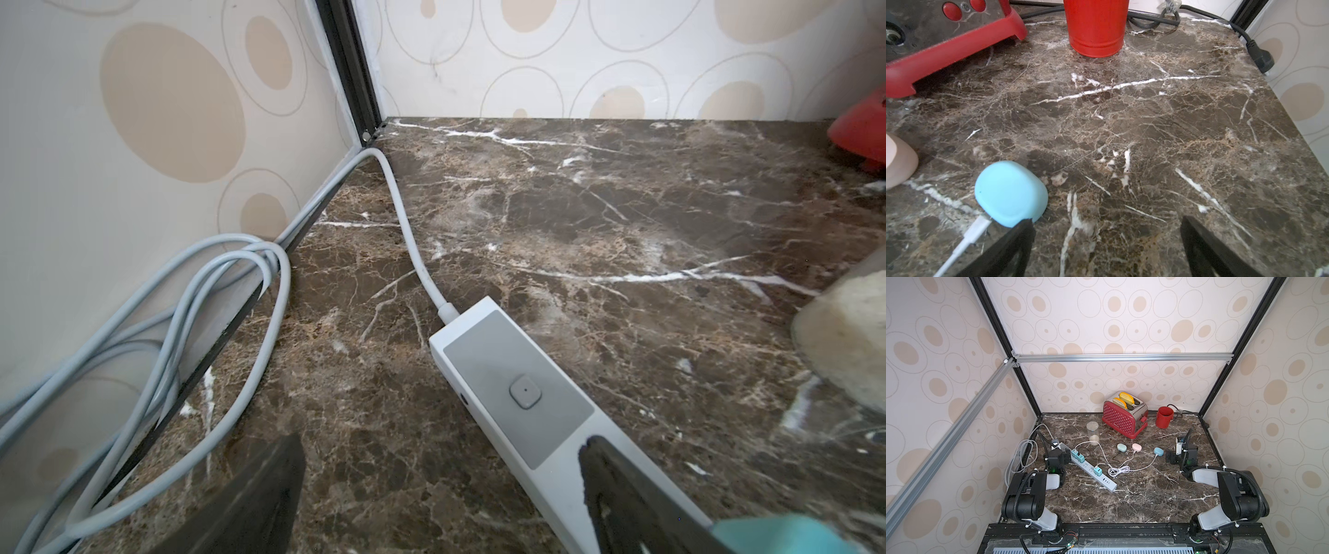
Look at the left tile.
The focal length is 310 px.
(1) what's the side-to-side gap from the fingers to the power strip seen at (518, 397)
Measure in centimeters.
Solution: right by 3.6 centimeters
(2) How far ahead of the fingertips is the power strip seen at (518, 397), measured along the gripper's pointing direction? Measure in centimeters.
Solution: roughly 4.1 centimeters
